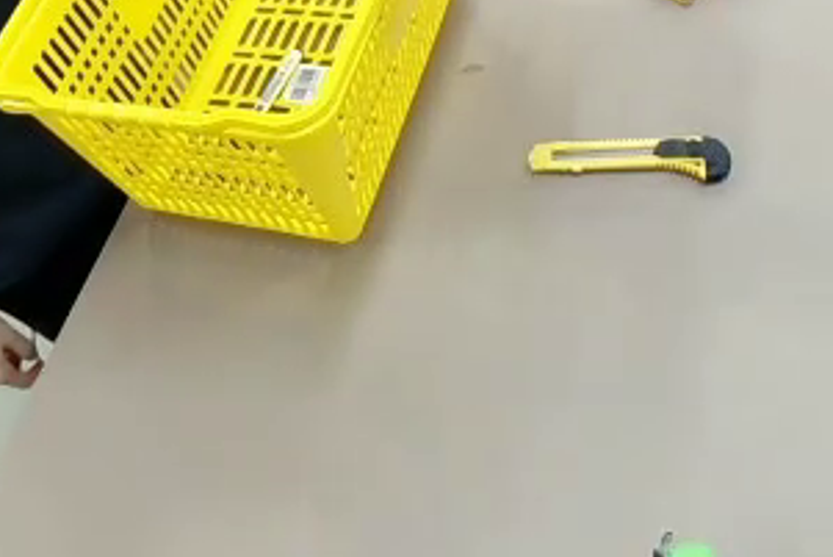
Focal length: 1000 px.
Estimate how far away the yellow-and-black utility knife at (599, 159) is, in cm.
73.5
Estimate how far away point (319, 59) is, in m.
0.82
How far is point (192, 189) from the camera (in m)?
0.69
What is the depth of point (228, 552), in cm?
63.5
